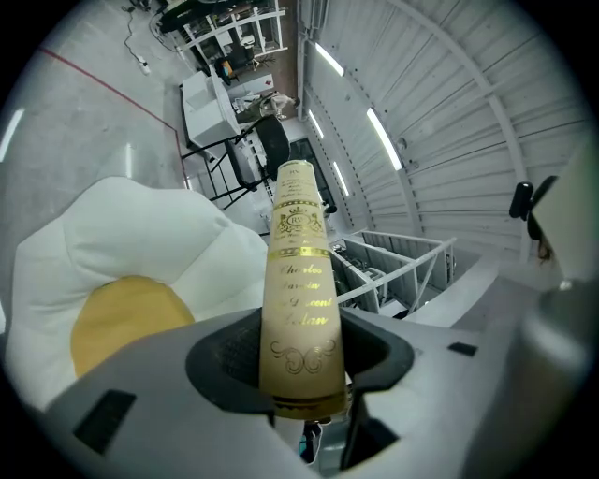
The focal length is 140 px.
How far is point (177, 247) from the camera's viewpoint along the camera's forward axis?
0.327 metres

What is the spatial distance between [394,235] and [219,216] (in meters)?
2.264

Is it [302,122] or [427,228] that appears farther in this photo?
[302,122]

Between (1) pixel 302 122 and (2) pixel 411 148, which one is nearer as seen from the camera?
(2) pixel 411 148

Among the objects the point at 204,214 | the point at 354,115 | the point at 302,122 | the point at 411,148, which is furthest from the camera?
the point at 302,122

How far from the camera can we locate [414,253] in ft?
5.218

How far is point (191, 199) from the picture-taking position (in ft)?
1.197

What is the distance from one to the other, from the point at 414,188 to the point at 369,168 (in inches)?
63.57

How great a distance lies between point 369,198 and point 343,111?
2.792 metres

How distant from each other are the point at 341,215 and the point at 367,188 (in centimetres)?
152.6

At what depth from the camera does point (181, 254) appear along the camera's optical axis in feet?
1.118

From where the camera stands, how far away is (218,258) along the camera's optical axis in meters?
0.429

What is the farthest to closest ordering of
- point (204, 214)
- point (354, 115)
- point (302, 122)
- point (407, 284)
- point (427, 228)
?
point (302, 122), point (354, 115), point (427, 228), point (407, 284), point (204, 214)

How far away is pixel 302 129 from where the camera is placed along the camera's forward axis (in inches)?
181.04

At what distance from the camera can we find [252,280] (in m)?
0.498

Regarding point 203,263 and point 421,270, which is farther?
point 421,270

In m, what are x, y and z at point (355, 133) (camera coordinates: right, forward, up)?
(1.570, 3.286, 2.983)

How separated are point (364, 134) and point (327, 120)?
6.348ft

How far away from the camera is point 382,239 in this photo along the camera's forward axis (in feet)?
7.584

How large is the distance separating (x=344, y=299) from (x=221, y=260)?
0.938 metres

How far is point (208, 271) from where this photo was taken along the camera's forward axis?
409mm

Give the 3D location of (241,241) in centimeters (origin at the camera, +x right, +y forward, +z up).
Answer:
(-20.7, 48.1, -1.0)

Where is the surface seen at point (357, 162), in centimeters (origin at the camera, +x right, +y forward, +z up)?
(183.0, 398.8, 244.0)
